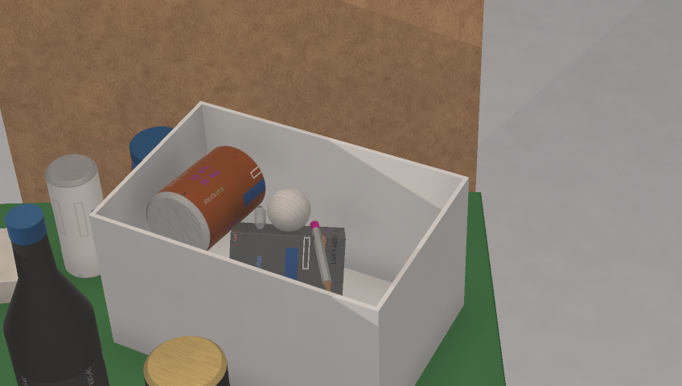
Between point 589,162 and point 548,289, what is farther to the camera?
point 589,162

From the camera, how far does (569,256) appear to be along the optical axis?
8.785 ft

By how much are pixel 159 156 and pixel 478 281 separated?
35.9 centimetres

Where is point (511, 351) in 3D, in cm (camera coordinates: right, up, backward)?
(31.7, -29.5, -248.3)

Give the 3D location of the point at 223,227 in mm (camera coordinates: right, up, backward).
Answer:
(-113, -33, -1295)

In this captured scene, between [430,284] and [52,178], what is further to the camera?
[52,178]

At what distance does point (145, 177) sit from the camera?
4.329 feet

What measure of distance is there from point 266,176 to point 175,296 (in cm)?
19.6

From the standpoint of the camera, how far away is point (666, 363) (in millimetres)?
2450

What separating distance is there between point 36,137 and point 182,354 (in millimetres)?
570

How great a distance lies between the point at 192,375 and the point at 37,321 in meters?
0.155

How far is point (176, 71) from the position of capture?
160.2 cm

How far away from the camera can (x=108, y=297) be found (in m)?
1.317

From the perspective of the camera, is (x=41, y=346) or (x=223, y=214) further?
(x=223, y=214)

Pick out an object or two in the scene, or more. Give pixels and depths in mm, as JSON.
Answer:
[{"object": "can", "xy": [207, 199], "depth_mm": 1279}, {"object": "plug", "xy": [260, 217], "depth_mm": 1322}]

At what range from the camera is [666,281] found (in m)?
2.616

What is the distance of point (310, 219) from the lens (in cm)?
141.0

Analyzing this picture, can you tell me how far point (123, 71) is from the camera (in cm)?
160.2
